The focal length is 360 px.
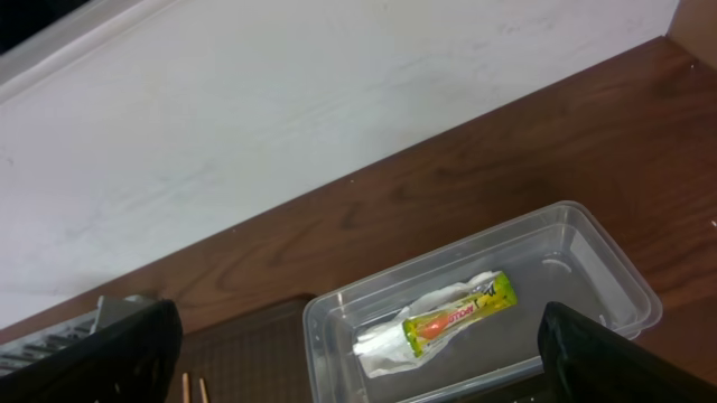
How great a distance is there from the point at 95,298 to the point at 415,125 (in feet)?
2.314

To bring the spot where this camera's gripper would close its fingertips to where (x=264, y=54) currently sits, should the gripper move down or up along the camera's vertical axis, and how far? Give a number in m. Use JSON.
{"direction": "up", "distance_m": 0.214}

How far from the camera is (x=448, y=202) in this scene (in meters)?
0.541

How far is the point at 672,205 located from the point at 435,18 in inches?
14.28

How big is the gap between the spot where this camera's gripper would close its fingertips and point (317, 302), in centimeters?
33.4

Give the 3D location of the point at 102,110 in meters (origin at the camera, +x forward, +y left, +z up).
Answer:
(0.457, 0.321, 0.114)

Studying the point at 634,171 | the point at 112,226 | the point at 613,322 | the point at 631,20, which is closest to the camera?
the point at 613,322

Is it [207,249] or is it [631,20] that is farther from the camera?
[207,249]

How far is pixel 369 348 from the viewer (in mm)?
443

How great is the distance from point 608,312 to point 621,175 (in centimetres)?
19.0

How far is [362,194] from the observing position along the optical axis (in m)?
0.608

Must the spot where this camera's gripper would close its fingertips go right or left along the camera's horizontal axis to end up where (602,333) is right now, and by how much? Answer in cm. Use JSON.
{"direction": "right", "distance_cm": 5.1}

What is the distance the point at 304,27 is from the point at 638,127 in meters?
0.463

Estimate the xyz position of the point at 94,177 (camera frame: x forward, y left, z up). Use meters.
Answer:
(0.532, 0.384, 0.033)

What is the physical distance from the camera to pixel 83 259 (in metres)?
0.663

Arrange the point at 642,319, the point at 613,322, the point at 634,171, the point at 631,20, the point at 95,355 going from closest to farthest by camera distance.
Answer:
the point at 95,355 → the point at 642,319 → the point at 613,322 → the point at 634,171 → the point at 631,20

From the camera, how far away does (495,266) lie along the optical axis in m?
0.454

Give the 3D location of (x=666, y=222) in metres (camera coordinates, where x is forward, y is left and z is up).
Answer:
(0.419, -0.362, -0.026)

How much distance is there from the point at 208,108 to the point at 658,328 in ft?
1.902

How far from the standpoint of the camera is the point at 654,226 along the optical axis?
0.420 meters

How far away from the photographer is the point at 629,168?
1.531 feet

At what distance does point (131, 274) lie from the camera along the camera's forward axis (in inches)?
28.32

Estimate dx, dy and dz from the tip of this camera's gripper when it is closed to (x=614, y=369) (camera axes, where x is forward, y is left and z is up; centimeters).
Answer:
(-2.7, -4.9, 0.3)

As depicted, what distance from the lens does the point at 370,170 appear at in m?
0.629

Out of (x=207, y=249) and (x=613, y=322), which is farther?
(x=207, y=249)

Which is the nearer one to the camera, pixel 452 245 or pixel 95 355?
pixel 95 355

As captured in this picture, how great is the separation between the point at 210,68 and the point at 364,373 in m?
0.420
